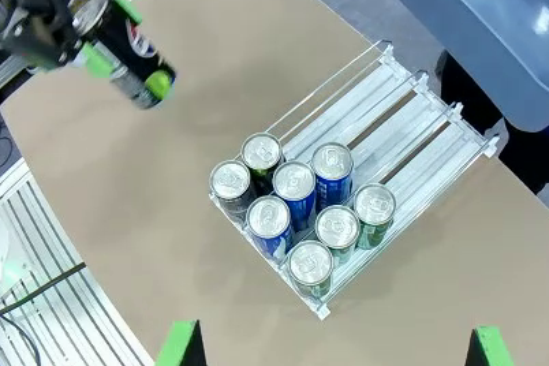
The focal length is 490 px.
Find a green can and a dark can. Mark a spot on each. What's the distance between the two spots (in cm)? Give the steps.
Green can: pixel (374, 204), depth ≈ 57.8 cm
Dark can: pixel (332, 159), depth ≈ 59.6 cm
Gap across the image ≈ 7.4 cm
Depth gap = 59.6 - 57.8 = 1.8 cm
Total distance = sqrt(gap across the image^2 + depth gap^2) = sqrt(7.4^2 + 1.8^2) = 7.6 cm
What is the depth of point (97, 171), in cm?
74.6
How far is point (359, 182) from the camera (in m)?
0.729
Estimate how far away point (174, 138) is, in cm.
76.3
